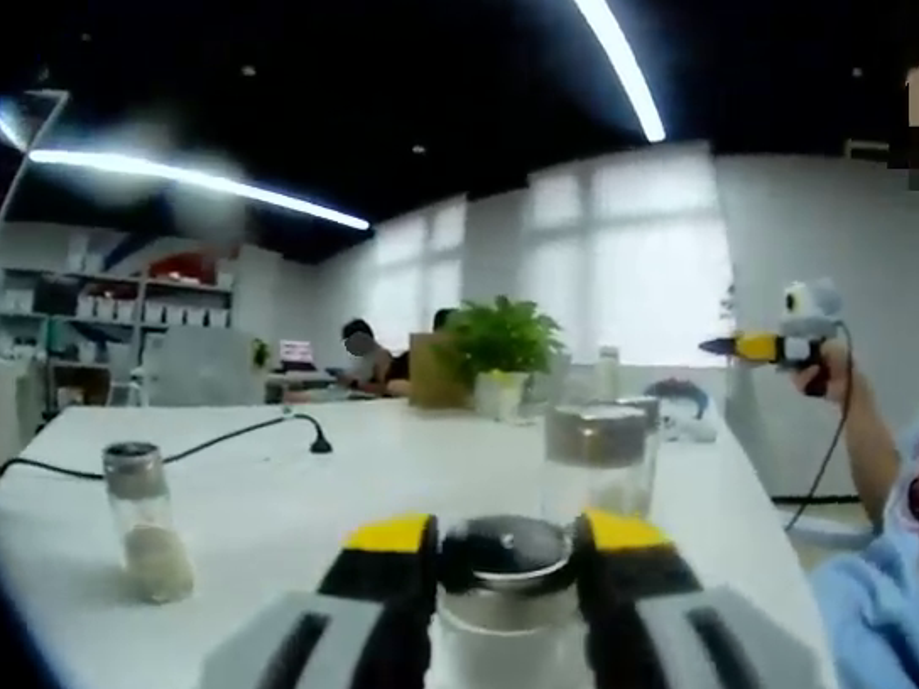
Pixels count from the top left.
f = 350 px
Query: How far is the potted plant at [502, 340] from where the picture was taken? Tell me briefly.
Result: Its depth is about 1029 millimeters.
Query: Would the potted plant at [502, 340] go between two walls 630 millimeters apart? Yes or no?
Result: Yes.
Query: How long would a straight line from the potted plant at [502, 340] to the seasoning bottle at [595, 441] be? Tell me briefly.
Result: Close to 874 millimeters.
